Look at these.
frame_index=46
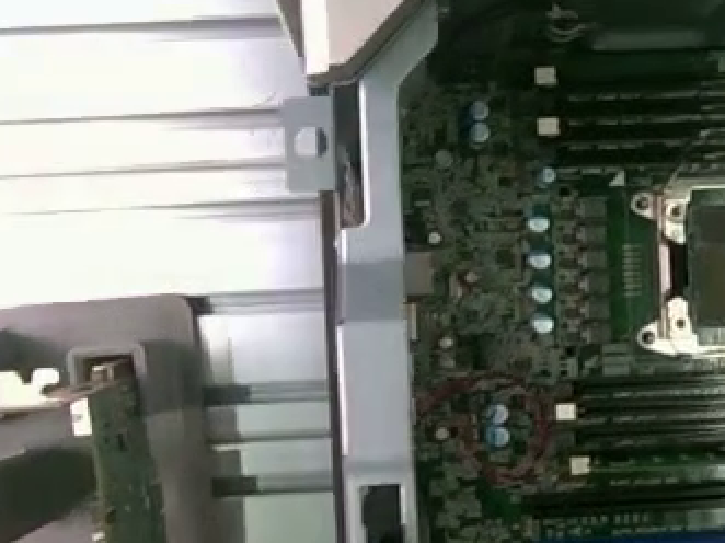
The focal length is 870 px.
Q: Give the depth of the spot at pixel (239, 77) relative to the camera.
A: Approximately 38.7 cm.
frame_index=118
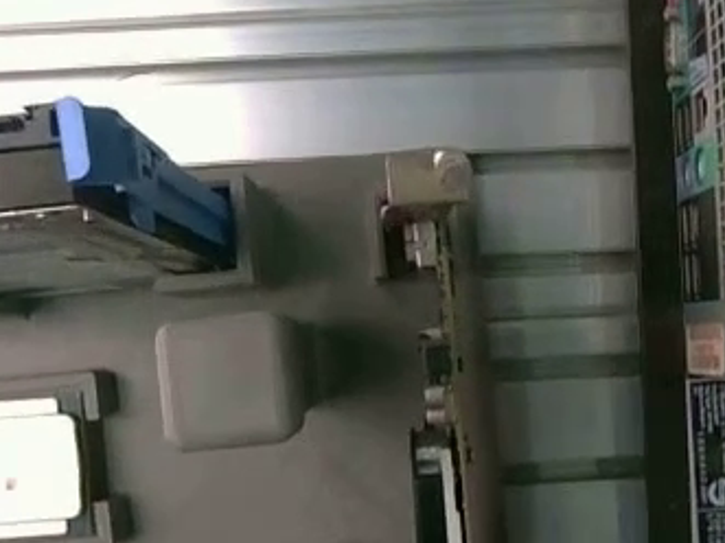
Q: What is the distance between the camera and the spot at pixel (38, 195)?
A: Approximately 18.2 cm.
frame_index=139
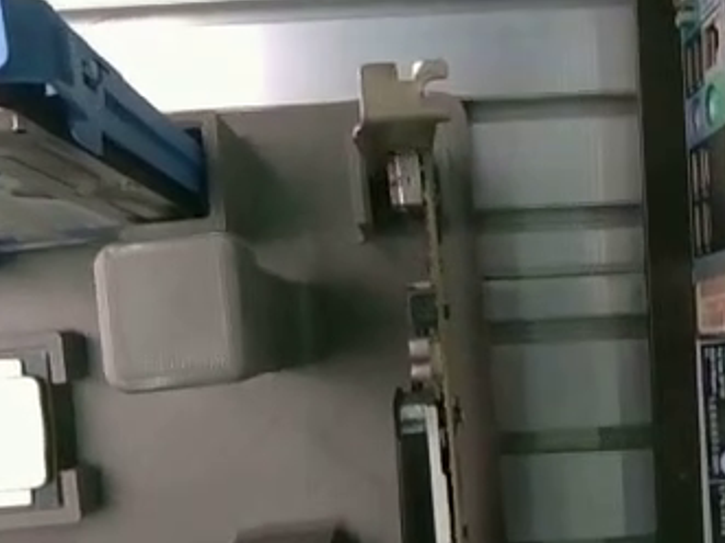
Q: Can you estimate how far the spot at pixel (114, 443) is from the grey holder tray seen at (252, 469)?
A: Approximately 5.0 cm.
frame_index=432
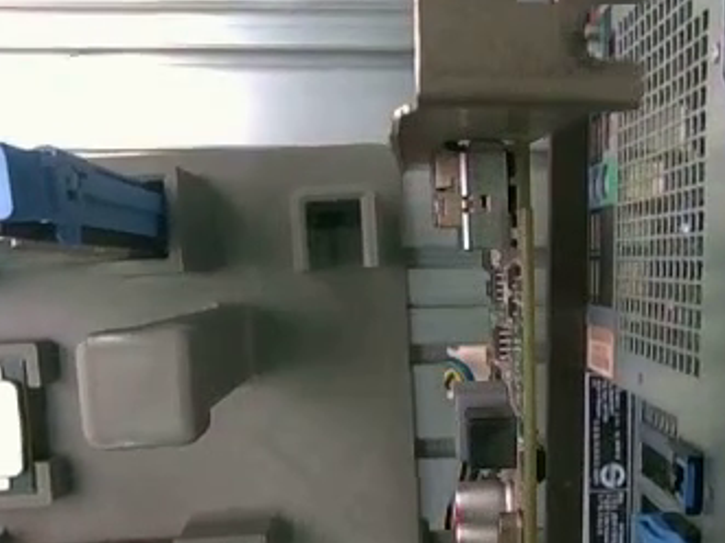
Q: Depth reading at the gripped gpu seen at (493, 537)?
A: Approximately 12.9 cm.
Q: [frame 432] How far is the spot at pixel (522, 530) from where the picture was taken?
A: Approximately 12.5 cm.
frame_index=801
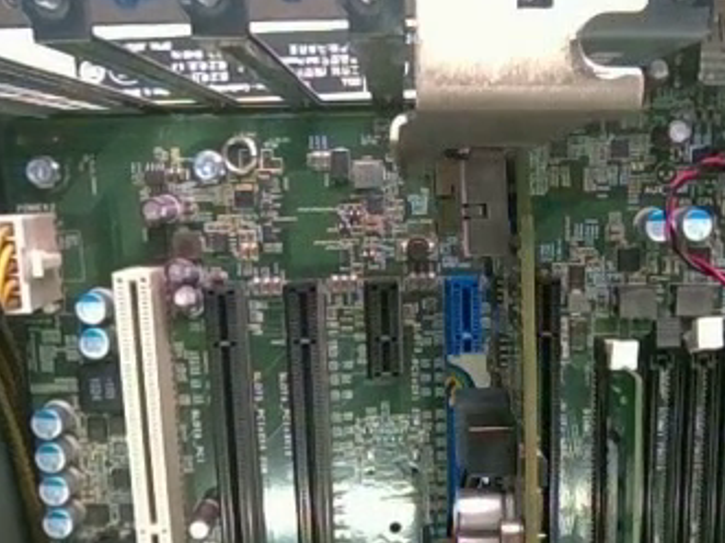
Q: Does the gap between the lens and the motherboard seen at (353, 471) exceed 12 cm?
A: Yes.
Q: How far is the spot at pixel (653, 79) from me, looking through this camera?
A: Approximately 21.0 cm.
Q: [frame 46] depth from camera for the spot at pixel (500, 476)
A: Approximately 35.1 cm.
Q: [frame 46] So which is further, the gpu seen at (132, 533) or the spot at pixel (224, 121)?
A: The spot at pixel (224, 121).
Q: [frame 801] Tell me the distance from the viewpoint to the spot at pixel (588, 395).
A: Approximately 22.6 cm.
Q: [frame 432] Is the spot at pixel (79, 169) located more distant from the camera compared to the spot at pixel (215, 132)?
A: No.
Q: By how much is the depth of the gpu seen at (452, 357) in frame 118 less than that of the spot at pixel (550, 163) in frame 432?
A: 9.4 cm.
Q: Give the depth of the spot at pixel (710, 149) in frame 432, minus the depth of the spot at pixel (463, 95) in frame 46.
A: -15.7 cm.
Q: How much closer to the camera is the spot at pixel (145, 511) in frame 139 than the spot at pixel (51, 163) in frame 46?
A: 8.4 cm.
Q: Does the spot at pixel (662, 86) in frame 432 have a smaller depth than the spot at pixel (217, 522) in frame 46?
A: Yes.
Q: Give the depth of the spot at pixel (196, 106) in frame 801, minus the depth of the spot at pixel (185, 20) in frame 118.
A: -12.4 cm.
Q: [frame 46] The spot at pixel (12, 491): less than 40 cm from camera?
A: Yes.
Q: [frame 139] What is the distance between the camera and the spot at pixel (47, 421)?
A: Approximately 29.6 cm.
